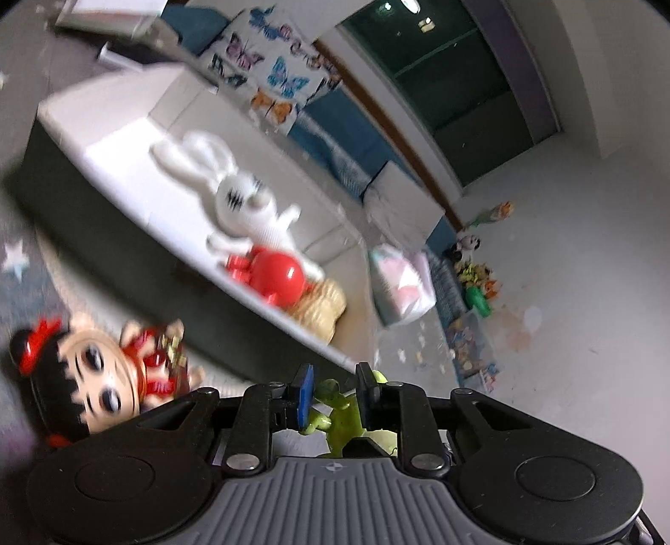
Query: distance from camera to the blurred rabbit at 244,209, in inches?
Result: 10.1
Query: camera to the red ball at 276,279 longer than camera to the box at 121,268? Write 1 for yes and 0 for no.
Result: 1
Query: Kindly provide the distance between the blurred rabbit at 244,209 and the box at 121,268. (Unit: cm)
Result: 12.7
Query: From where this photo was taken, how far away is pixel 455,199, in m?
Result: 2.946
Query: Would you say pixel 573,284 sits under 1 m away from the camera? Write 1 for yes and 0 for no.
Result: 0
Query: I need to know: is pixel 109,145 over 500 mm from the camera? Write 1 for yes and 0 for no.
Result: 0
